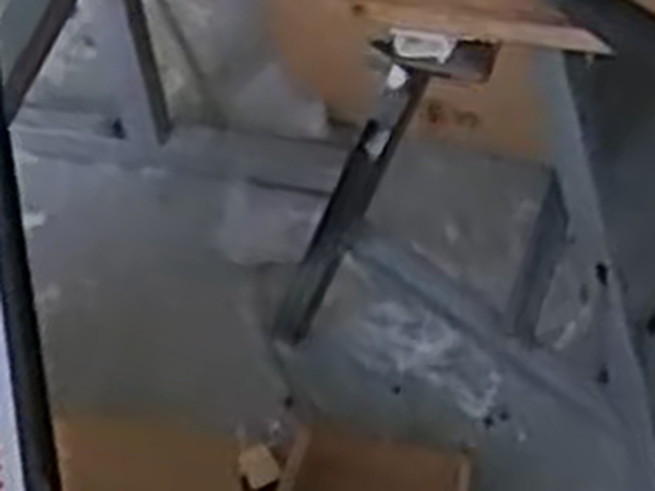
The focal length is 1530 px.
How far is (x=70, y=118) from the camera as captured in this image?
1743 mm

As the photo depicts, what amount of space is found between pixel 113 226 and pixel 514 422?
53.8 cm

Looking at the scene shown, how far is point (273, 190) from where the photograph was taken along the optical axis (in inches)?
63.76

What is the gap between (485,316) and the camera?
4.294 ft

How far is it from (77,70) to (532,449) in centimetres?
78.4

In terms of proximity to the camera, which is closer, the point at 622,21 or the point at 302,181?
the point at 622,21

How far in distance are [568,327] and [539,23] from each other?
0.742 metres

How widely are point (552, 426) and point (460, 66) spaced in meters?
0.593

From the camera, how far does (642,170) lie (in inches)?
62.70

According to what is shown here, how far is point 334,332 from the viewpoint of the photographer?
5.044 ft

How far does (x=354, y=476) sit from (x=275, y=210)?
38.2 cm

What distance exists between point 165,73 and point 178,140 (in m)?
0.107

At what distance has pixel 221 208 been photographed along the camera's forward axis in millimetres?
1644

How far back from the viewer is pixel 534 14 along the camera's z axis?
0.784 metres

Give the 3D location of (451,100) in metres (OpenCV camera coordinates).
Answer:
(0.129, -0.152, 1.588)

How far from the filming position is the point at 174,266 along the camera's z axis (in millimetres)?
1673

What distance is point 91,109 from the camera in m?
1.742

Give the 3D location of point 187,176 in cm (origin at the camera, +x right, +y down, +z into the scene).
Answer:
(-15.0, -7.5, 166.5)

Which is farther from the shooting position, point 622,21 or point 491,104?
point 491,104

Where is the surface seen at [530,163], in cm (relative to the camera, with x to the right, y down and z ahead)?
(21.7, -8.8, 162.8)
